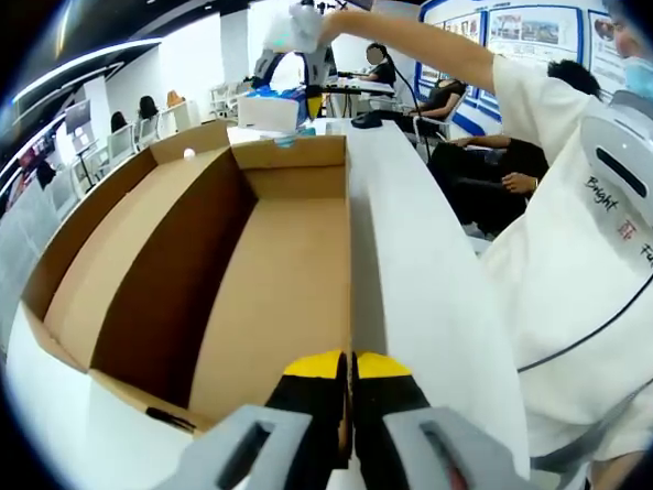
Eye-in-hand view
Input: Find which of the surface at (323, 216) and the brown cardboard shoe box at (271, 270) lies farther from the camera. Format: JSON
Output: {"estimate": "surface at (323, 216)"}
Input: Find which of the white table at (414, 270) and the surface at (178, 365) lies farther from the camera. Format: JSON
Output: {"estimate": "white table at (414, 270)"}
Input: Find which of the surface at (404, 205) and the surface at (518, 365) lies farther from the camera. Format: JSON
Output: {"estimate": "surface at (404, 205)"}
Input: Find which of the surface at (224, 115) and the surface at (513, 388) lies farther from the camera. Format: JSON
Output: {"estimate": "surface at (224, 115)"}
Input: What's the z-distance of the surface at (207, 287) from the camera, in m? Format: JSON
Output: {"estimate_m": 0.201}
Input: In the actual world, the brown cardboard shoe box at (271, 270) is how far from the white table at (414, 270), in m? Format: JSON
Output: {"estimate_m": 0.148}
